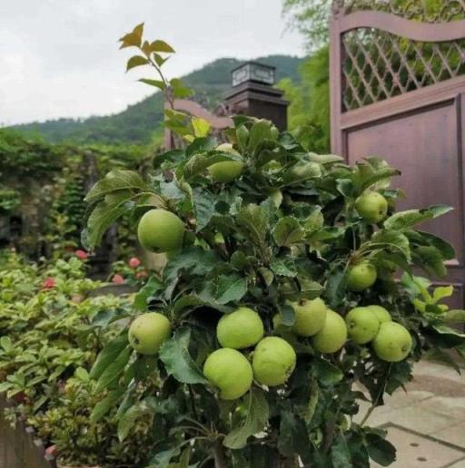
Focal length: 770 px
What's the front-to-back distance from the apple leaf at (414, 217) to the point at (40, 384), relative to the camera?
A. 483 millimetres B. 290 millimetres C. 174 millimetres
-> B.
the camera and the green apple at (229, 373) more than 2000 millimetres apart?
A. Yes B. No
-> B.
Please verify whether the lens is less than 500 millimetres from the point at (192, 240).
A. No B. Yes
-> A.
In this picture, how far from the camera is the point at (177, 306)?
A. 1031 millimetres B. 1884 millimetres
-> A.
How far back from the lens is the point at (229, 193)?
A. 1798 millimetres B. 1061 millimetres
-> B.
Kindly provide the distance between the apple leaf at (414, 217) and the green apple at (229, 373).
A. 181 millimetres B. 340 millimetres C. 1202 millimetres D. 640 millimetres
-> B.
